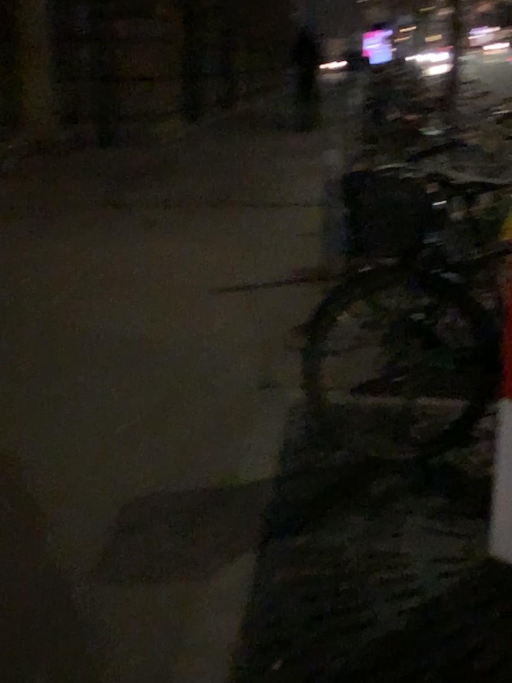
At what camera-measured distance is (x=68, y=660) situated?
221 centimetres

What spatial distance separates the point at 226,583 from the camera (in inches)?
100

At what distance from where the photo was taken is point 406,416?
11.2 feet

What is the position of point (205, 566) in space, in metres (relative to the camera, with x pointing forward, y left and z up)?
(2.61, 0.14, -0.63)

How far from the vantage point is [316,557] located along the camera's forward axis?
2666mm

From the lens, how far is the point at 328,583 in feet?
8.38

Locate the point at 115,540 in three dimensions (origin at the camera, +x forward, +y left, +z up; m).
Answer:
(2.71, 0.41, -0.58)

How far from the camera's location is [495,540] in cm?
273

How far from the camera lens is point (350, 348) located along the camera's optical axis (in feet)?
13.9

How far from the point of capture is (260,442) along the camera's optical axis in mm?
3357

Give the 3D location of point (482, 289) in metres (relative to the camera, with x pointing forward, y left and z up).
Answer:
(3.22, -0.82, 0.19)

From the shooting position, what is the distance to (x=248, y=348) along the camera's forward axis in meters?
4.28
